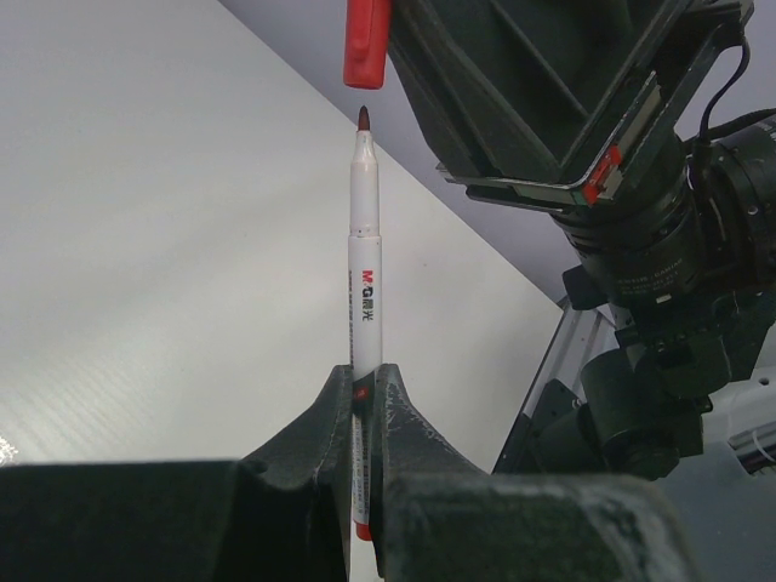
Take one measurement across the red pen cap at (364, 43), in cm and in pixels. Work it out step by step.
Real size ≈ 1.1 cm
Edge pixels: (344, 43), (387, 45)
Apparent size = sqrt((387 - 344)^2 + (45 - 43)^2) = 43 px
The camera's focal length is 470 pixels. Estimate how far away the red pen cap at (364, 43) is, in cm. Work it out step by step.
Depth = focal length * real size / apparent size = 470 * 1.1 / 43 = 12.0 cm
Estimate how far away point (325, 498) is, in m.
0.062
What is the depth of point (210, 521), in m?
0.033
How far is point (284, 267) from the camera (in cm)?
42.3
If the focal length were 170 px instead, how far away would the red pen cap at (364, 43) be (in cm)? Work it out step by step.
Depth = focal length * real size / apparent size = 170 * 1.1 / 43 = 4.3 cm
